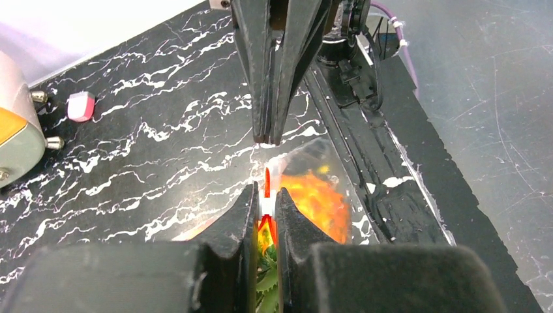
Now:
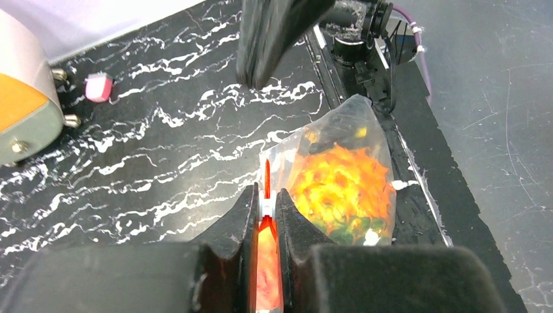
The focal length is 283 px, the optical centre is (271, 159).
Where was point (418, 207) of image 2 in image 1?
[415, 203]
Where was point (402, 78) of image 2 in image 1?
[387, 73]
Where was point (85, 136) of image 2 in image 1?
[69, 158]
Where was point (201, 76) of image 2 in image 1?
[184, 87]
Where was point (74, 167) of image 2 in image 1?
[60, 191]
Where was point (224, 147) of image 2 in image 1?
[212, 158]
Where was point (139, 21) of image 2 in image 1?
[119, 37]
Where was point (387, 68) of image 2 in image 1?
[371, 65]
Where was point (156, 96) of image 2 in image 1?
[139, 111]
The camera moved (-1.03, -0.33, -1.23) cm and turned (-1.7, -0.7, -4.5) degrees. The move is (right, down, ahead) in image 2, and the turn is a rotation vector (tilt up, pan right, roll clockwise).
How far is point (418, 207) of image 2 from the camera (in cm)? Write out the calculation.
Same point in image 1: (415, 203)
Lens distortion: small
With the camera's turn undone = (415, 203) rotated by (1.7, 0.7, 4.5) degrees = (415, 206)
Shift in x = 415 - 418 = -3 px, too small to triangulate
Estimated depth ≈ 38.3 cm
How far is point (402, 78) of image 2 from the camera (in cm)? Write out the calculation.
Same point in image 1: (387, 73)
Lens distortion: small
With the camera's turn undone = (387, 73) rotated by (1.7, 0.7, 4.5) degrees = (399, 73)
Shift in y = 73 - 78 = -5 px, too small to triangulate
Estimated depth ≈ 43.2 cm
